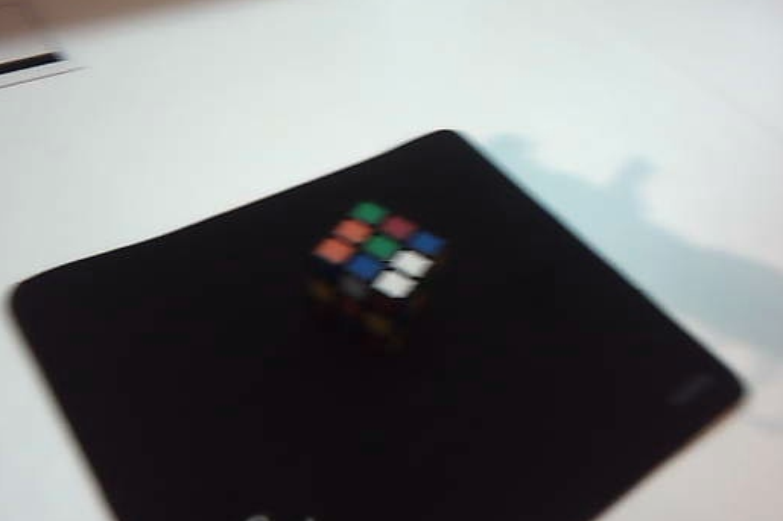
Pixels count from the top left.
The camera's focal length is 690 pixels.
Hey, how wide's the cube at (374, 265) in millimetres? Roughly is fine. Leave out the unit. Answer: 70
